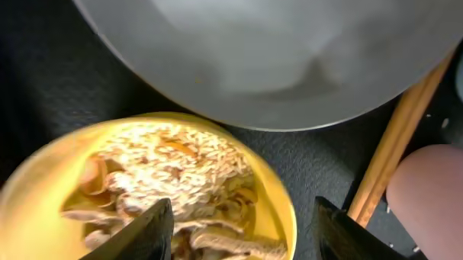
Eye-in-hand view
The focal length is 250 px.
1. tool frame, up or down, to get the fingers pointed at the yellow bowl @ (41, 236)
Go down.
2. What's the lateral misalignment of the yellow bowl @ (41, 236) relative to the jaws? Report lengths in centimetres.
Close to 9.6 cm left.
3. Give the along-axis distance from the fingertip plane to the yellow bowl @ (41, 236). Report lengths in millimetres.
10 mm from the fingertips.
